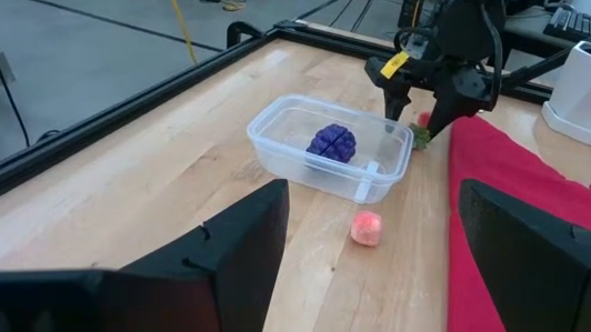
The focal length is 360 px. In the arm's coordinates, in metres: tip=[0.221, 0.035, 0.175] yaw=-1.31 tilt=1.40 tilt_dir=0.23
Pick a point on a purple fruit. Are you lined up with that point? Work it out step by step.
Purple fruit: pixel (332, 144)
Where the gripper would land if lowered straight down: below the image
Offset right in the image ≈ 0.001 m
Offset up in the image ≈ 0.254 m
Image right, in the arm's axes = (cos(yaw), sin(yaw)) = (cos(-1.31), sin(-1.31)) = (0.258, -0.966)
Image up, in the arm's axes = (-sin(yaw), cos(yaw)) = (0.966, 0.258)
Move = offset right × image right + offset up × image up = 0.001 × (0.258, -0.966) + 0.254 × (0.966, 0.258) = (0.246, 0.065) m
Target = tip + move = (0.221, 0.035) + (0.246, 0.065) = (0.467, 0.100) m
Length of the move = √(0.246² + 0.065²) = 0.254 m
Lined up (within 0.02 m)? 0.254 ≥ 0.02, so no
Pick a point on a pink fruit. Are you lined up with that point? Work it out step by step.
Pink fruit: pixel (367, 220)
Where the gripper would land if lowered straight down: below the image
Offset right in the image ≈ 0.037 m
Offset up in the image ≈ 0.161 m
Image right, in the arm's axes = (cos(yaw), sin(yaw)) = (cos(-1.31), sin(-1.31)) = (0.258, -0.966)
Image up, in the arm's axes = (-sin(yaw), cos(yaw)) = (0.966, 0.258)
Move = offset right × image right + offset up × image up = 0.037 × (0.258, -0.966) + 0.161 × (0.966, 0.258) = (0.165, 0.006) m
Target = tip + move = (0.221, 0.035) + (0.165, 0.006) = (0.386, 0.041) m
Length of the move = √(0.165² + 0.006²) = 0.165 m
Lined up (within 0.02 m)? 0.165 ≥ 0.02, so no
